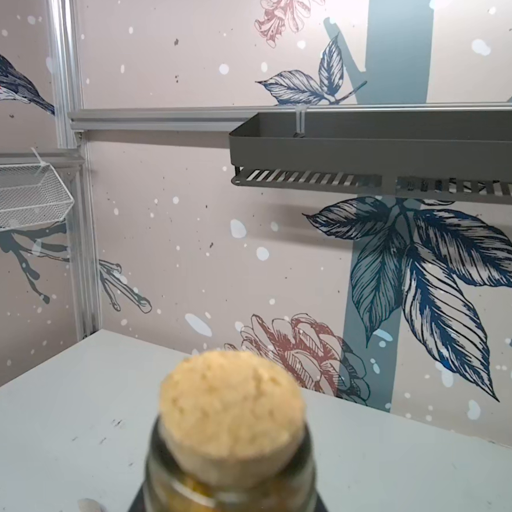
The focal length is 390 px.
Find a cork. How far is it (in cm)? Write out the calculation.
Location: (231, 405)
Edges: (158, 419), (306, 419)
Size in the image = 306 - 158 = 148 px
Actual size ~ 2.2 cm
Depth = focal length * actual size / size in the image = 390 * 2.2 / 148 = 5.8 cm
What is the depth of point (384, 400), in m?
0.649
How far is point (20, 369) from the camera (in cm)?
76.2
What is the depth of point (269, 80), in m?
0.621
